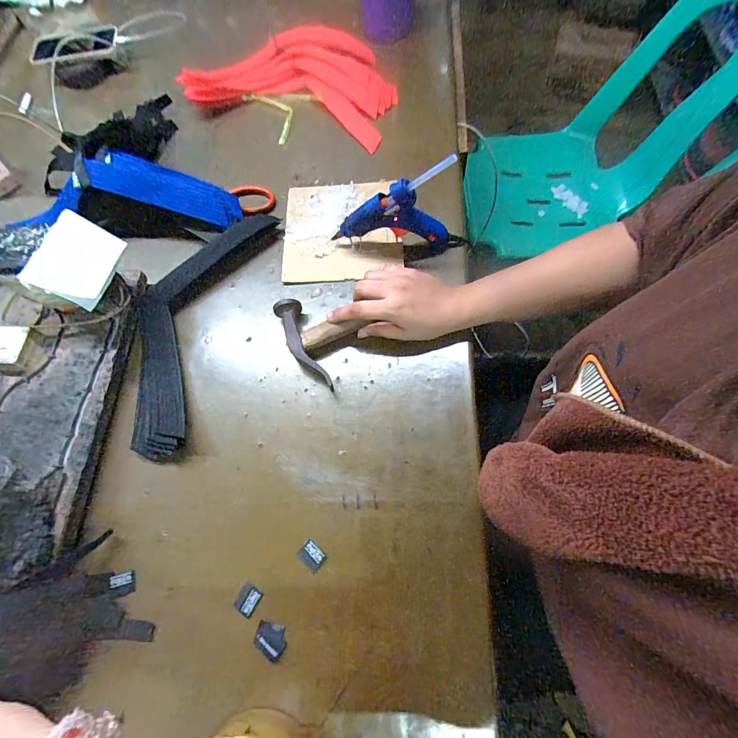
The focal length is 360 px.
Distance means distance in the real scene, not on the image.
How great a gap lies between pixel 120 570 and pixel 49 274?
0.964 feet

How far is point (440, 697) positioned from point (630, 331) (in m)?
0.329

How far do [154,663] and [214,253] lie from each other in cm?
44.1

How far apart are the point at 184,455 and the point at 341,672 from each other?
260 millimetres

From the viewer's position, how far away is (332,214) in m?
0.500

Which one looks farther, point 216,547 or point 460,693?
point 216,547

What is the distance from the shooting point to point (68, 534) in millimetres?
350

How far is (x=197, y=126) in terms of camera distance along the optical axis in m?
0.568

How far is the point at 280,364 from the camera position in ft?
1.416

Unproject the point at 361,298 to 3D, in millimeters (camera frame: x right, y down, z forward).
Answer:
(-8, -78, 400)

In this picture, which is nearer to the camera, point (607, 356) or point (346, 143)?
point (607, 356)

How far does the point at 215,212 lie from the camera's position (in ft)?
1.581

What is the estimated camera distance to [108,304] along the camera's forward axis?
1.437ft

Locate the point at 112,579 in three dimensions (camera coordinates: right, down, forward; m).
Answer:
(-0.248, 0.204, 0.353)

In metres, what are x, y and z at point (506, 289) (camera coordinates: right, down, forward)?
(0.150, -0.087, 0.398)

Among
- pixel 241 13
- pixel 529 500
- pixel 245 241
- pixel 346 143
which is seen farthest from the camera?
pixel 241 13

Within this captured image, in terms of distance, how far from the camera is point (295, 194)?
0.516 meters

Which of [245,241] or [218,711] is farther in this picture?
[245,241]

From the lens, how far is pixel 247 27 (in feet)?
2.447

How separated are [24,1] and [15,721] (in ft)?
3.599

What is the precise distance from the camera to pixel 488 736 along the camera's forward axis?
288 millimetres

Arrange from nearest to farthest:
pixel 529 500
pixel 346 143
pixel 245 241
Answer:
pixel 529 500 < pixel 245 241 < pixel 346 143

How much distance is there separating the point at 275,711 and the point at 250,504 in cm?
17.1
